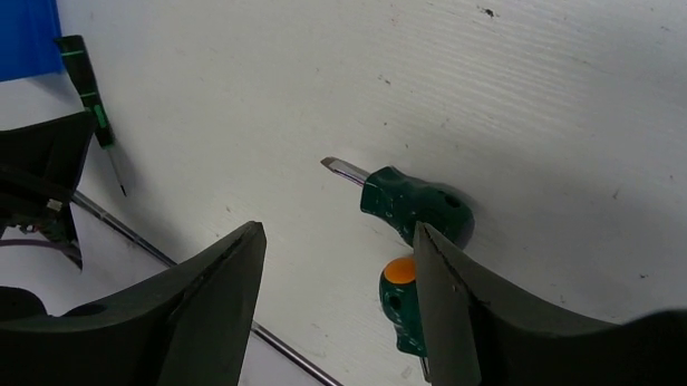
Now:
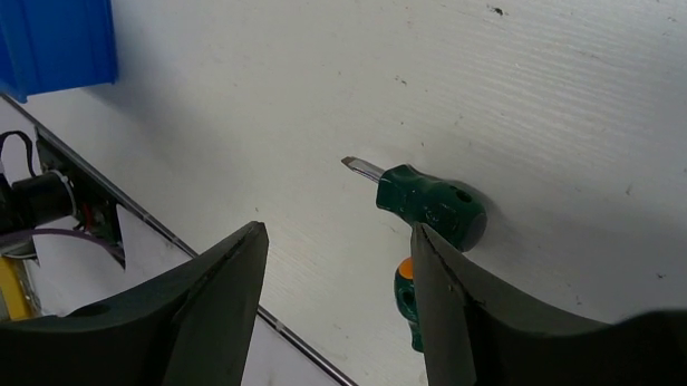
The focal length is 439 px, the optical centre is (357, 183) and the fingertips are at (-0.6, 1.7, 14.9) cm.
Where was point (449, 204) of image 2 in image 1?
[438, 209]
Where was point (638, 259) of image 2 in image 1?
[623, 259]
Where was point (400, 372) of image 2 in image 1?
[382, 368]
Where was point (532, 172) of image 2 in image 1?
[520, 176]
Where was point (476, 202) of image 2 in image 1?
[464, 207]
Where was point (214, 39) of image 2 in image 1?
[176, 29]
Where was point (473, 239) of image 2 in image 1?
[462, 243]
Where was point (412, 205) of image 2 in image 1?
[399, 210]
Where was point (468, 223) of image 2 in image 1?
[458, 228]
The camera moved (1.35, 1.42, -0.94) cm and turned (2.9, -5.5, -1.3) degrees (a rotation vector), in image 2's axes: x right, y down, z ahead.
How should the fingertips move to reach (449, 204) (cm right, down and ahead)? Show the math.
In image 1: (438, 209)
Lens distortion: small
Corrected for the turn = (438, 209) rotated by (-2.9, 5.5, 1.3) degrees = (482, 235)
Disparity in x = 482 − 449 = 33 px
Pixels from centre = 482 − 357 = 125 px
Depth = (focal length × move right − pixels from centre × move ahead) / disparity = (439 × 1.35 − 125 × (-0.94)) / 33 = (592.65 − (-117.5)) / 33 = 710.15 / 33 = 21.5 cm
Right of the camera = (x − centre x) × depth / focal length = (449 − 357) × 21.5 / 439 = 4.5 cm
Down from the camera = (y − centre y) × depth / focal length = (204 − 183) × 21.5 / 439 = 1.0 cm
From the fingertips = (right, down, depth) − fingertips = (4.5, 1.0, 21.5) − (-0.6, 1.7, 14.9) = (5.1, -0.7, 6.6) cm
Between the fingers? no
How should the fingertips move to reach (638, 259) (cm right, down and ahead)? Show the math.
In image 1: (623, 259)
Lens distortion: small
Corrected for the turn = (623, 259) rotated by (-2.9, 5.5, 1.3) degrees = (686, 295)
Disparity in x = 686 − 638 = 48 px
Pixels from centre = 686 − 357 = 329 px
Depth = (focal length × move right − pixels from centre × move ahead) / disparity = (439 × 1.35 − 329 × (-0.94)) / 48 = (592.65 − (-309.26)) / 48 = 901.91 / 48 = 18.8 cm
Right of the camera ≈ 12.2 cm
Down from the camera ≈ 3.3 cm
From the fingertips = (right, down, depth) − fingertips = (12.2, 3.3, 18.8) − (-0.6, 1.7, 14.9) = (12.8, 1.6, 3.9) cm
Between the fingers? no
